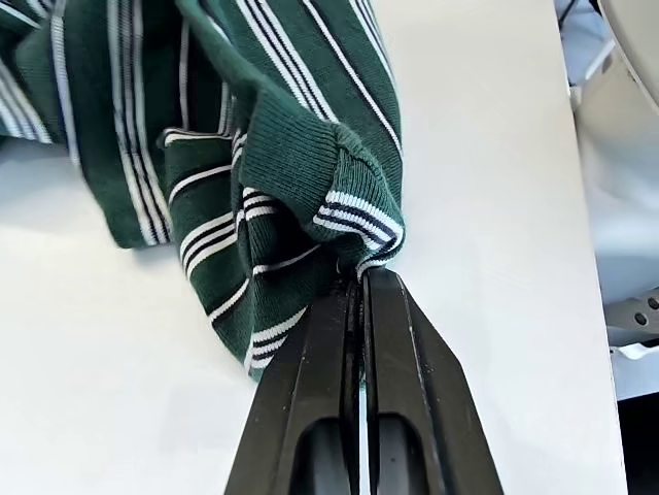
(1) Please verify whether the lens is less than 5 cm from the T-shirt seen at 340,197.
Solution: Nope.
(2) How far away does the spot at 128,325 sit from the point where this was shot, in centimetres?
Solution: 13.1 cm.
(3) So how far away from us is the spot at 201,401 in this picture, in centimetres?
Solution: 12.2 cm.
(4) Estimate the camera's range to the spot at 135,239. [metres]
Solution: 0.136 m.
